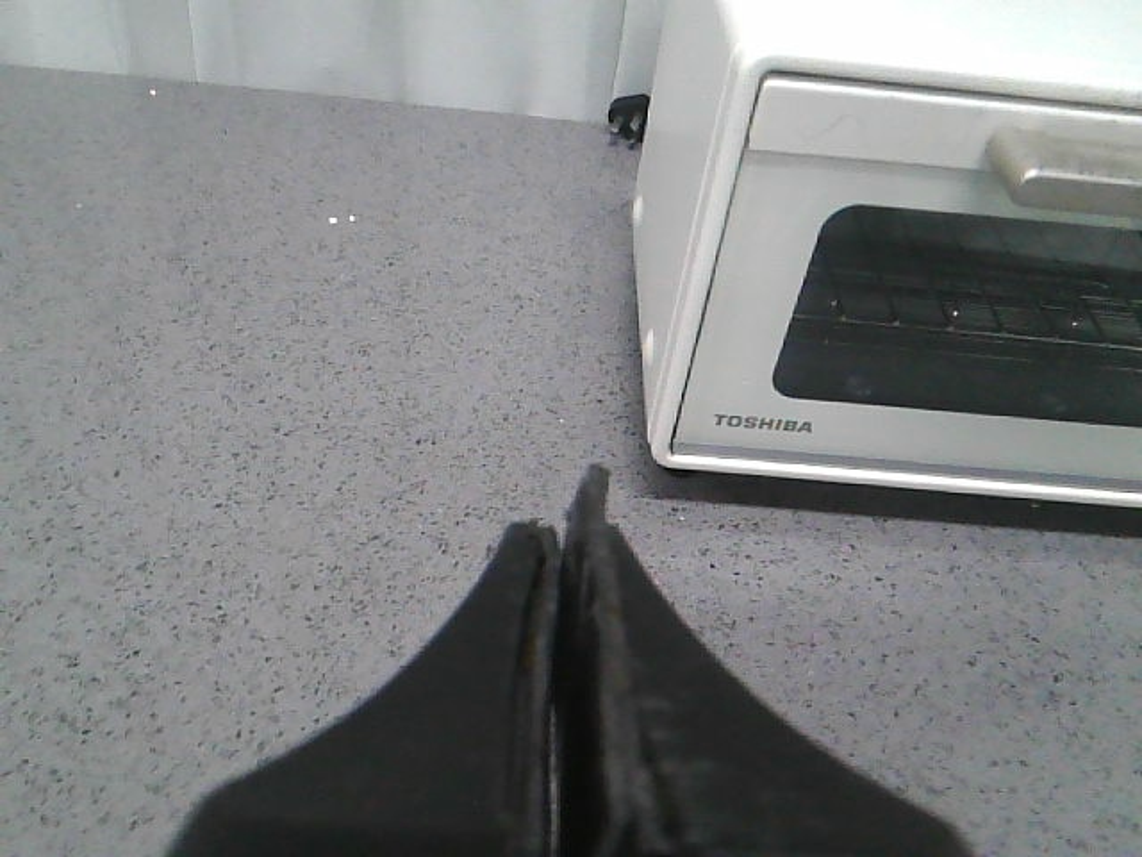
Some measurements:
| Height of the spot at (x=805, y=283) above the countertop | 122 mm. |
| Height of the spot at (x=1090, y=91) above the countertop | 202 mm. |
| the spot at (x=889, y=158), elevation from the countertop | 175 mm. |
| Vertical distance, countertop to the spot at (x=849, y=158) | 172 mm. |
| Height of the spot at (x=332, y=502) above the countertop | 0 mm. |
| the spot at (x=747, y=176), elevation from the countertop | 161 mm. |
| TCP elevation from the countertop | 192 mm. |
